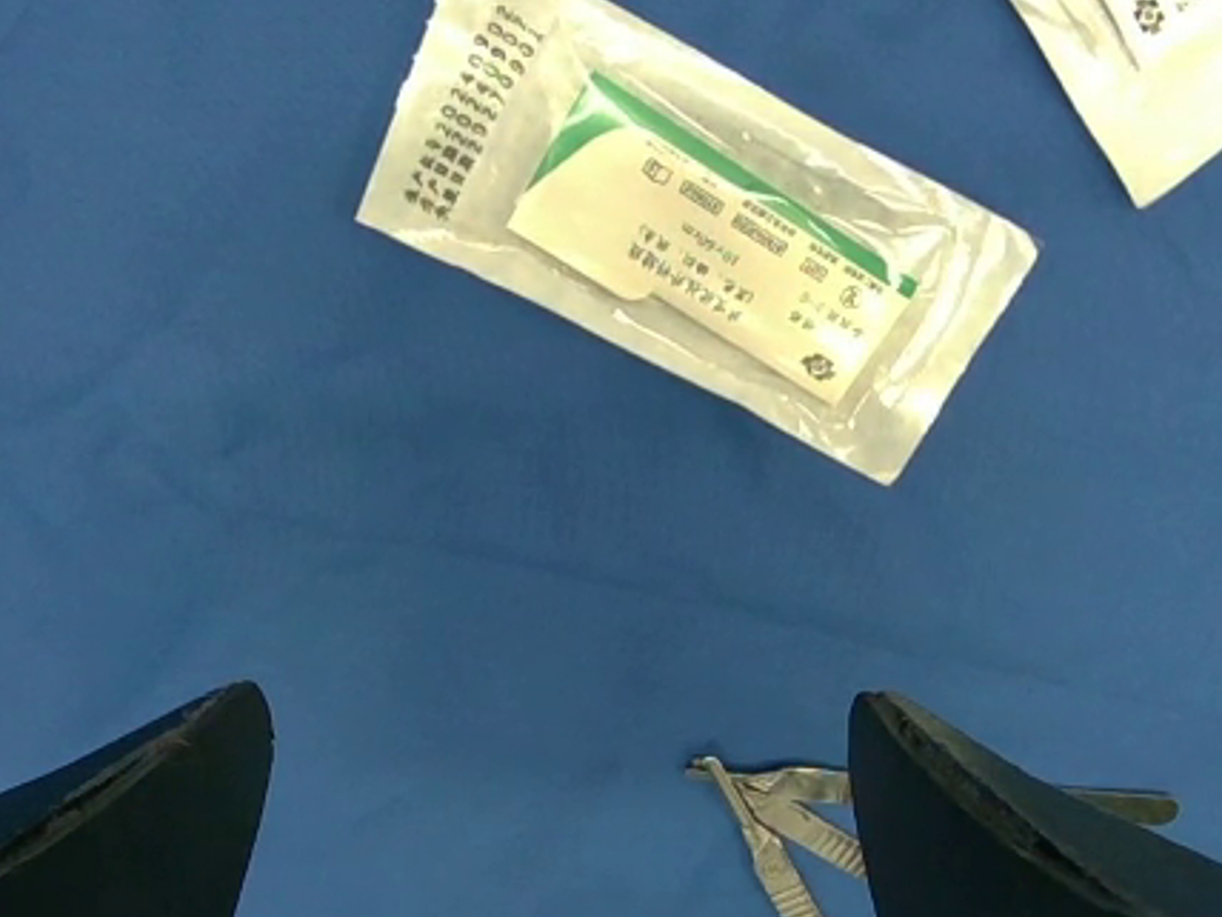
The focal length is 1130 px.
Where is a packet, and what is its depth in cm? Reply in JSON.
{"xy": [578, 158], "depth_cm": 22.6}
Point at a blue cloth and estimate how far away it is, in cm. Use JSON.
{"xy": [132, 435], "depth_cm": 25.0}
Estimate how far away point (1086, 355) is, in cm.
24.4
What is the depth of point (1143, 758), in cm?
27.8
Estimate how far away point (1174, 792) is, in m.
0.281
